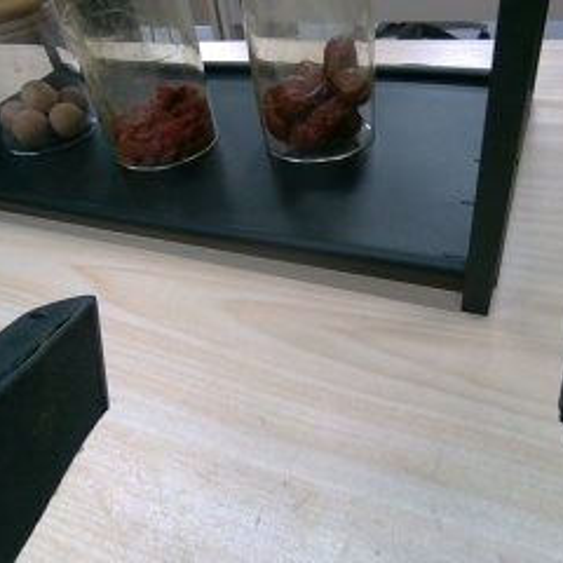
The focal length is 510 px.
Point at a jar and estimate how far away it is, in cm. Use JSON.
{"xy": [313, 36], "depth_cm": 23.4}
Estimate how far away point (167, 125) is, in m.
0.281
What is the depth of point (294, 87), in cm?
25.2
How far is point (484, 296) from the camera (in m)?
0.187
